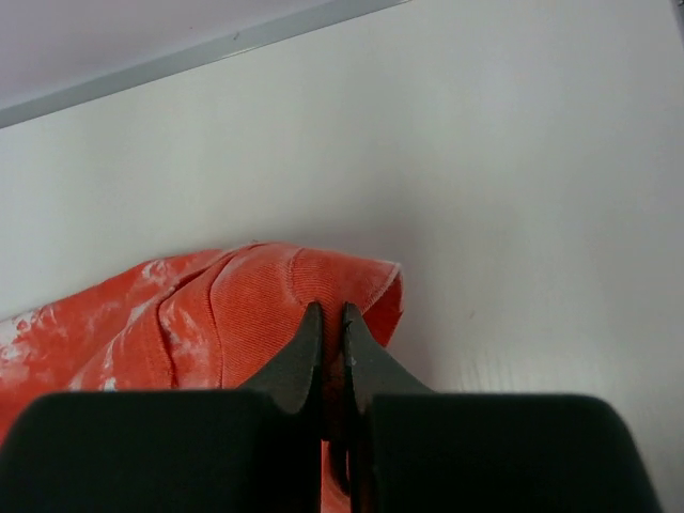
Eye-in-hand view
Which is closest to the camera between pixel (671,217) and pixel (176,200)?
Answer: Pixel (671,217)
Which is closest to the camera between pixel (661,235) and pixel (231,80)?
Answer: Pixel (661,235)
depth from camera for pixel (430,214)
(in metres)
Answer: 0.331 meters
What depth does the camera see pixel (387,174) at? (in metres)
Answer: 0.343 meters
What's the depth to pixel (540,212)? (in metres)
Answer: 0.311 meters
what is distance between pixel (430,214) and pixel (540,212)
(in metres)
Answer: 0.081 meters
